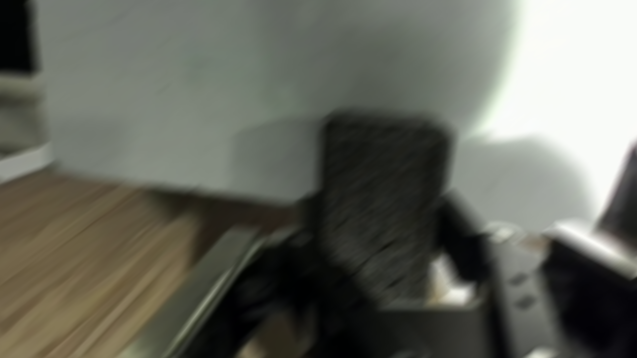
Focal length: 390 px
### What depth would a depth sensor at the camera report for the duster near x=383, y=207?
6.4in or so.

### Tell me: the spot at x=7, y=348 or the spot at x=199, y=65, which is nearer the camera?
The spot at x=199, y=65 is closest.

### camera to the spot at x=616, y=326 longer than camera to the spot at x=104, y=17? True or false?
false

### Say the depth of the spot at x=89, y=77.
It's 8.2in away.

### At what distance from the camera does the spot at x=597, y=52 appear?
Close to 7.1in.

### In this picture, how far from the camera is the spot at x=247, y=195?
Around 8.6in.

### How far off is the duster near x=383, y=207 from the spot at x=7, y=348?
Estimated: 21.5in.

